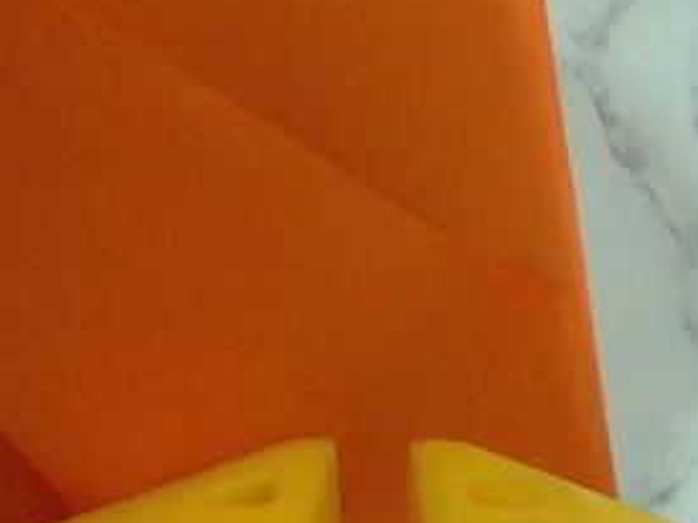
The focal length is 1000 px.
### How far away from the viewer does the spot at pixel (412, 54) sit (inches)?
3.5

### depth from camera for the spot at pixel (316, 328)
(in inches)
3.5

### Looking at this photo, what's the depth of the spot at pixel (397, 308) (inches)?
3.7

